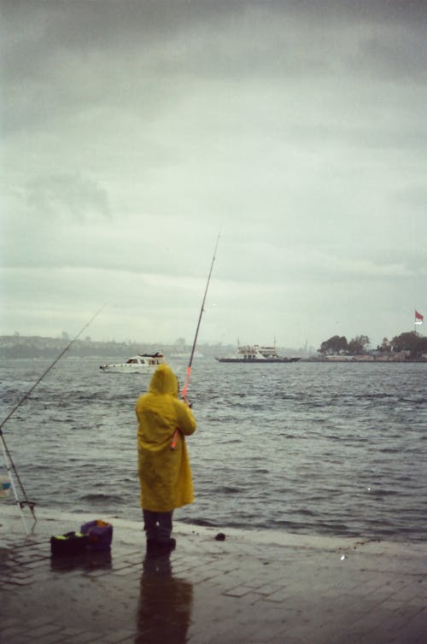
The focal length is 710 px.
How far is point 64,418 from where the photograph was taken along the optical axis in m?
29.0

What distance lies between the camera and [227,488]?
11977 mm

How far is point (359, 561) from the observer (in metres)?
5.75

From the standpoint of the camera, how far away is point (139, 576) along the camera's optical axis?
5199mm

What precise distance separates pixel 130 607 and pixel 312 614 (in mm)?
1146

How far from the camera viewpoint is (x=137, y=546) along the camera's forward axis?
241 inches

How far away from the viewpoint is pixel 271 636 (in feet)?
13.3

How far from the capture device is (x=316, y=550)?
6156mm

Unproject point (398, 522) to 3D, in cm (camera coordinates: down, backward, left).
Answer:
(269, -954, -248)

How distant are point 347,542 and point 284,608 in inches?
87.3

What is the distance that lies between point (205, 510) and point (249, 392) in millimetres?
43509

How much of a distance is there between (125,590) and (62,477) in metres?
8.58

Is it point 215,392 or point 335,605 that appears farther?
point 215,392

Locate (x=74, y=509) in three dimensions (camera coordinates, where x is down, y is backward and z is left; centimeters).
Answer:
(265, -1005, 196)

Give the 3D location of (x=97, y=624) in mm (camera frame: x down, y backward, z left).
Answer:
(1807, -4238, 691)

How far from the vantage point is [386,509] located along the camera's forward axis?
10.5 metres

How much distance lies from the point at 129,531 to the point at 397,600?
2.82m

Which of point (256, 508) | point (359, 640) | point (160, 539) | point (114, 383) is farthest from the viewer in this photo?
point (114, 383)

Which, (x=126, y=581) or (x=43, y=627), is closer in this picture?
(x=43, y=627)

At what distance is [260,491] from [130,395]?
128 ft

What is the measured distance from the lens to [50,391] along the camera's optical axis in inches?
2114

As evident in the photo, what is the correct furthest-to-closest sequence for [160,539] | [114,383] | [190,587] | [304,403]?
[114,383] → [304,403] → [160,539] → [190,587]

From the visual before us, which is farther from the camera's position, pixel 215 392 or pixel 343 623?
pixel 215 392
